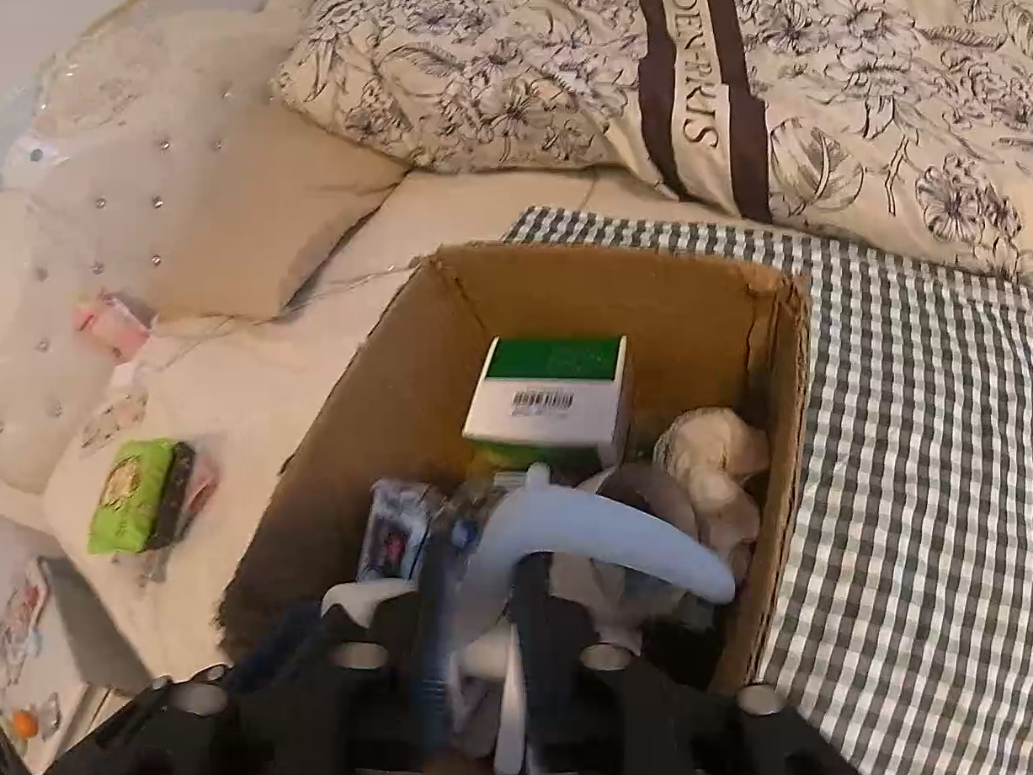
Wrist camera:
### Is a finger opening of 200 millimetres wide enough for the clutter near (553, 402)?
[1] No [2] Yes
2

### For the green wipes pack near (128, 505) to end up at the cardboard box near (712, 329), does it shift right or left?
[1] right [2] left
1

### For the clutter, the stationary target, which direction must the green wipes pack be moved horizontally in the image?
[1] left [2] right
2

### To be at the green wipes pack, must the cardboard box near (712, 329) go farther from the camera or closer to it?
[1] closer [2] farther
2

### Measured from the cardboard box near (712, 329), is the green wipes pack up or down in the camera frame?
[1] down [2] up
1

